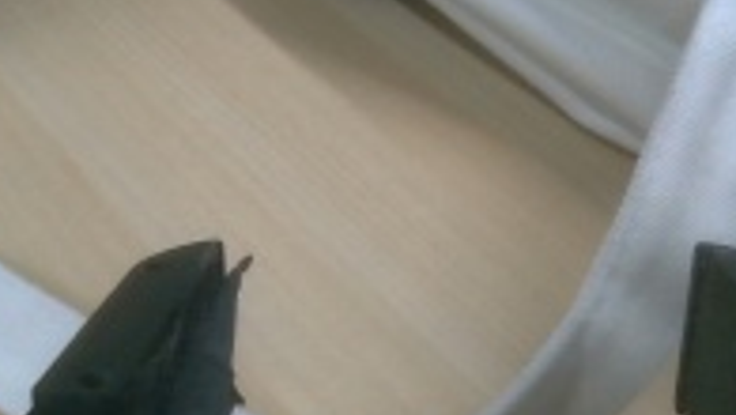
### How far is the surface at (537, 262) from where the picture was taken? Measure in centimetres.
Around 17.9 centimetres.

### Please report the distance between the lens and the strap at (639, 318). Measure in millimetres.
I'd estimate 120 millimetres.

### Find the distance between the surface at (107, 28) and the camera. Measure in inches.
Around 8.8 inches.

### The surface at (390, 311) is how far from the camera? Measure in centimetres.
About 17.2 centimetres.

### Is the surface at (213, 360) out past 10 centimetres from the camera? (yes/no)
No.

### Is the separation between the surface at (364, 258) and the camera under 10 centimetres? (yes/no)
No.

